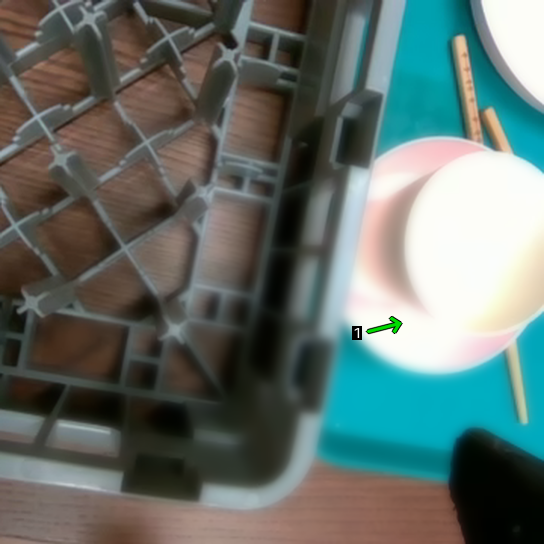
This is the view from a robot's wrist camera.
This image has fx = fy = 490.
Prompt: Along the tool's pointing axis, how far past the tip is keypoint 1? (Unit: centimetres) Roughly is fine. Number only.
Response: 15

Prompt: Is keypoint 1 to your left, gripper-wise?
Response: no

